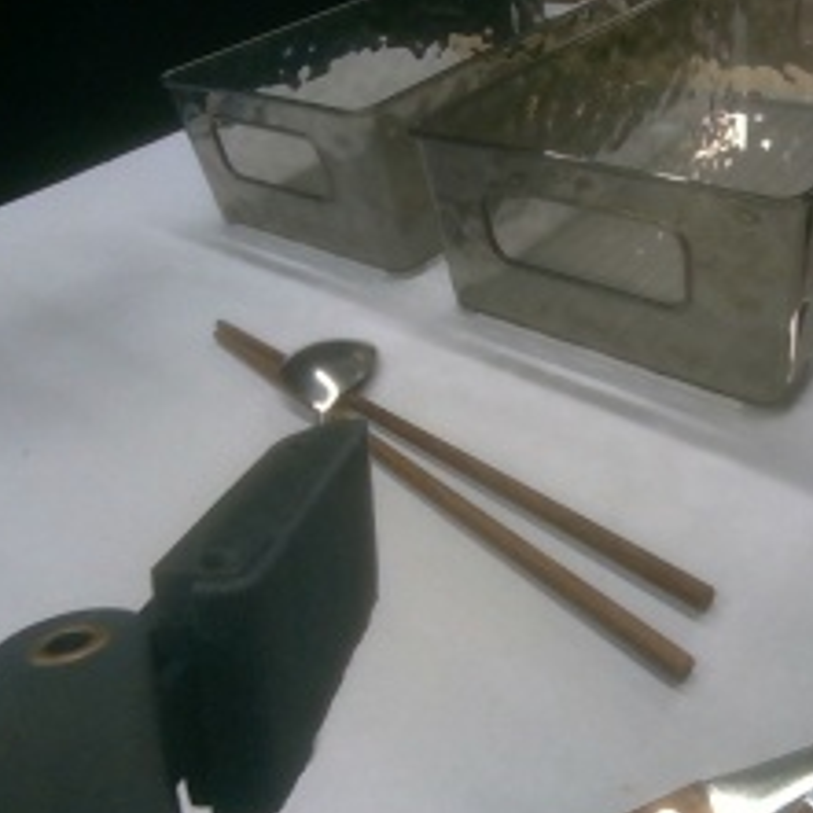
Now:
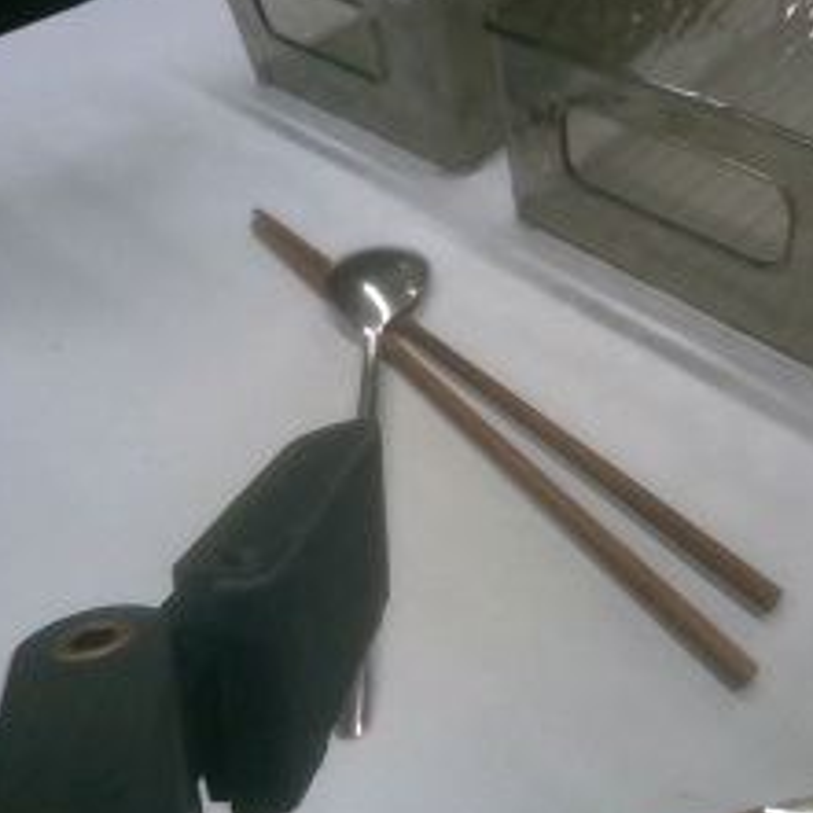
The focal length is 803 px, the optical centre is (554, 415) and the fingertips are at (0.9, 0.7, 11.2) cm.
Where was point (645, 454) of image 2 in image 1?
[580, 486]
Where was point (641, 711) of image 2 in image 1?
[583, 714]
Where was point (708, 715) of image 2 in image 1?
[649, 712]
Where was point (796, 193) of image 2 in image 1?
[687, 232]
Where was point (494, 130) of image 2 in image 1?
[434, 233]
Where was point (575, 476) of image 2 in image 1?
[514, 511]
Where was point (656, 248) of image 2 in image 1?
[585, 314]
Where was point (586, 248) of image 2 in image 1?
[522, 323]
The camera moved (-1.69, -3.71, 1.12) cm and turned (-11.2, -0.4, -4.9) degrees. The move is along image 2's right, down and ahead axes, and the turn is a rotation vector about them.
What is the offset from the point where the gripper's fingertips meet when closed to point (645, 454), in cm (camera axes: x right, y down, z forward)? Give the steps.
Match in image 1: (580, 486)
Lens distortion: small
Without the rotation = (580, 486) rotated by (11.2, 0.4, 4.9) degrees = (586, 331)
Disparity in y = 331 - 454 = -123 px
Pixels from centre = 331 - 415 = -84 px
Depth = (focal length * move down - pixels from centre * move ahead) / disparity = (803 * (-3.71) - (-84) * 1.12) / (-123) = (-2979.13 - (-94.08)) / (-123) = -2885.05 / (-123) = 23.5 cm
Right of the camera = (x - centre x) * depth / focal length = (645 - 554) * 23.5 / 803 = 2.7 cm
Down from the camera = (y - centre y) * depth / focal length = (454 - 415) * 23.5 / 803 = 1.1 cm
From the fingertips = (right, down, depth) - fingertips = (2.7, 1.1, 23.5) - (0.9, 0.7, 11.2) = (1.8, 0.4, 12.3) cm
Between the fingers? no
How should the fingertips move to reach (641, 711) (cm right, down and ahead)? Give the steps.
Match in image 1: (583, 714)
Lens distortion: small
Without the rotation = (583, 714) rotated by (11.2, 0.4, 4.9) degrees = (569, 547)
Disparity in y = 547 - 711 = -164 px
Pixels from centre = 547 - 415 = 132 px
Depth = (focal length * move down - pixels from centre * move ahead) / disparity = (803 * (-3.71) - 132 * 1.12) / (-164) = (-2979.13 - 147.84) / (-164) = -3126.97 / (-164) = 19.1 cm
Right of the camera = (x - centre x) * depth / focal length = (641 - 554) * 19.1 / 803 = 2.1 cm
Down from the camera = (y - centre y) * depth / focal length = (711 - 415) * 19.1 / 803 = 7.0 cm
From the fingertips = (right, down, depth) - fingertips = (2.1, 7.0, 19.1) - (0.9, 0.7, 11.2) = (1.2, 6.3, 7.9) cm
Between the fingers? no
